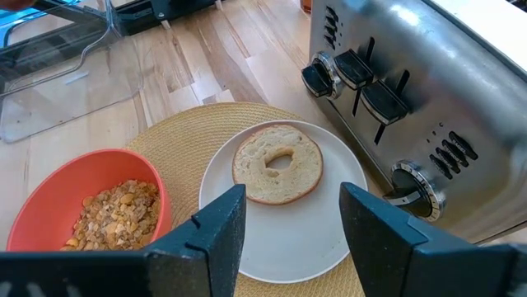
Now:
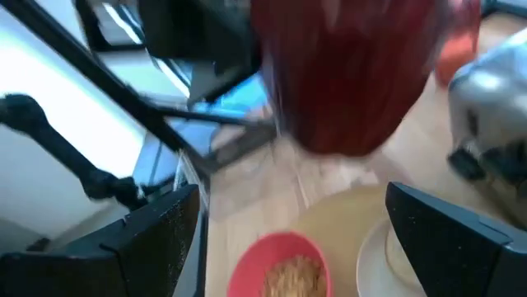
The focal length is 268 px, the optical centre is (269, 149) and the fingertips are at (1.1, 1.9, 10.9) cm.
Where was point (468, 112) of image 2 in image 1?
[327, 14]
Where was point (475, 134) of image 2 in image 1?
[332, 46]
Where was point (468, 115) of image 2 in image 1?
[326, 19]
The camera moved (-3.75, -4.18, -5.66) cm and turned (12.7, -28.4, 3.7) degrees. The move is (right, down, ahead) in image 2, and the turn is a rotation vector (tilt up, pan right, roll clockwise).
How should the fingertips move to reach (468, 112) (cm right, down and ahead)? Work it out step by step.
In image 1: (327, 14)
Lens distortion: small
With the camera's turn undone = (327, 14) rotated by (-12.7, 28.4, -3.7) degrees = (474, 50)
Shift in y = 50 − 112 = -62 px
Pixels from centre = 50 − 149 = -99 px
Depth = (focal length × move down − pixels from centre × move ahead) / shift = (268 × (-4.18) − (-99) × (-5.66)) / (-62) = (-1120.24 − 560.34) / (-62) = -1680.58 / (-62) = 27.1 cm
Right of the camera ≈ 20.4 cm
Down from the camera ≈ -3.8 cm
Offset = (right, down, depth) − fingertips = (20.4, -3.8, 27.1) − (1.1, 1.9, 10.9) = (19.3, -5.7, 16.2) cm
Between the fingers? no
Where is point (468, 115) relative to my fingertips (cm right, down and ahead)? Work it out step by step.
In image 1: (326, 19)
Lens distortion: small
With the camera's turn undone = (326, 19) rotated by (-12.7, 28.4, -3.7) degrees = (473, 56)
Shift in y = 56 − 115 = -59 px
Pixels from centre = 56 − 149 = -93 px
Depth = (focal length × move down − pixels from centre × move ahead) / shift = (268 × (-4.18) − (-93) × (-5.66)) / (-59) = (-1120.24 − 526.38) / (-59) = -1646.62 / (-59) = 27.9 cm
Right of the camera ≈ 21.0 cm
Down from the camera ≈ -3.5 cm
Offset = (right, down, depth) − fingertips = (21.0, -3.5, 27.9) − (1.1, 1.9, 10.9) = (19.9, -5.4, 17.0) cm
Between the fingers? no
